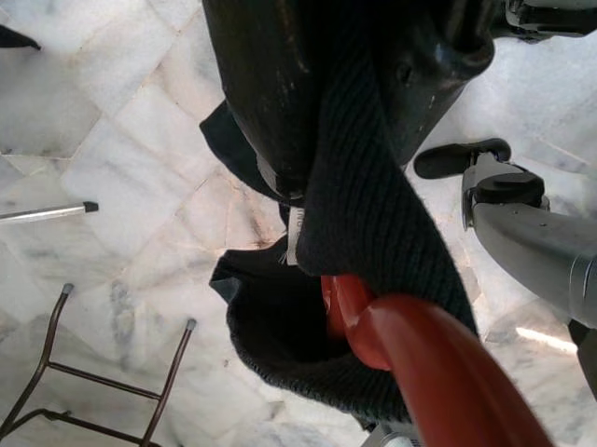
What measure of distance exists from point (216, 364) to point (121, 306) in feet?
1.111

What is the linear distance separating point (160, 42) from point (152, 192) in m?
0.354

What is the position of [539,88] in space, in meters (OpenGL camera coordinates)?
(0.465, 0.274, -0.703)

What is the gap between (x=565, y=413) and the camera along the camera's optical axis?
1027mm

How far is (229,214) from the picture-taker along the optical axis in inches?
36.99

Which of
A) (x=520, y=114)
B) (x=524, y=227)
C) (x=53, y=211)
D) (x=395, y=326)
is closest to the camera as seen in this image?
(x=395, y=326)

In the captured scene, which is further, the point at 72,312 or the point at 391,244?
the point at 72,312

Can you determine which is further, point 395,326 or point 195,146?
point 195,146

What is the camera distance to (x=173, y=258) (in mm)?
1020

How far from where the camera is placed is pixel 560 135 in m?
0.731

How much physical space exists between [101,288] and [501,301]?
1.104m

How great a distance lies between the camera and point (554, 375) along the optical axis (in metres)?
0.979

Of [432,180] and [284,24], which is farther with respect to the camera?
[432,180]

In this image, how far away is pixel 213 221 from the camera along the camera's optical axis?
954mm

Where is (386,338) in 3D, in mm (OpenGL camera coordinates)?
(15, -18, -63)

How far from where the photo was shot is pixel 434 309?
0.063 metres

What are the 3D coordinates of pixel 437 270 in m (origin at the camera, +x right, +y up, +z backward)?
(0.027, -0.008, -0.070)

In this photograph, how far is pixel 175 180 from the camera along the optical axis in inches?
36.46

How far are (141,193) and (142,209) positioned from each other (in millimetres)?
47

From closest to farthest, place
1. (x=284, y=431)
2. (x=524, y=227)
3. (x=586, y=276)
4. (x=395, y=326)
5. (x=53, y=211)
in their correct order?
(x=395, y=326)
(x=586, y=276)
(x=524, y=227)
(x=53, y=211)
(x=284, y=431)

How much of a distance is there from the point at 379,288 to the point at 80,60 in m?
1.018

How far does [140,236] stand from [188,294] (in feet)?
0.695

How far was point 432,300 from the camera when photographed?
0.068 meters
